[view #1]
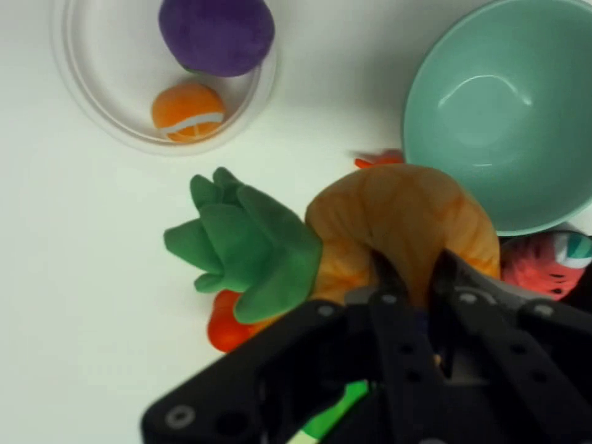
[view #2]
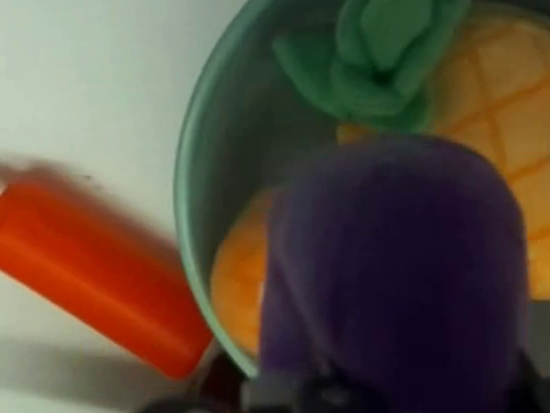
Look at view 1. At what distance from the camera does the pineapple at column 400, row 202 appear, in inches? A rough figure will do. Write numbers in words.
six inches
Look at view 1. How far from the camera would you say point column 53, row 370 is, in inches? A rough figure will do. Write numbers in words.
twenty inches
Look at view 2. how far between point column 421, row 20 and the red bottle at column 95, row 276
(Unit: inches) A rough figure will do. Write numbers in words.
seven inches
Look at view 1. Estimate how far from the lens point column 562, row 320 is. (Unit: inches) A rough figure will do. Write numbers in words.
four inches
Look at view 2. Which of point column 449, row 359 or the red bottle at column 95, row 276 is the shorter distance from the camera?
point column 449, row 359
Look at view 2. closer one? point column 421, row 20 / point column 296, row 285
point column 296, row 285
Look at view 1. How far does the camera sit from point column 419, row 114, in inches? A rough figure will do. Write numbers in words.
fourteen inches
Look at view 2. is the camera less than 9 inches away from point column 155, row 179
no
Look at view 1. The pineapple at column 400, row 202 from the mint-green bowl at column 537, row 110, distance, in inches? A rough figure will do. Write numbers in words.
eleven inches
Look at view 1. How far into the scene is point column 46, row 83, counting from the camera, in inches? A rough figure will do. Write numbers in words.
sixteen inches
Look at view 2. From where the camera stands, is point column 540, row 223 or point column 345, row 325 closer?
point column 345, row 325
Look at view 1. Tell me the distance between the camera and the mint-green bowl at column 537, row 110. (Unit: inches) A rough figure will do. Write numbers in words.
fourteen inches
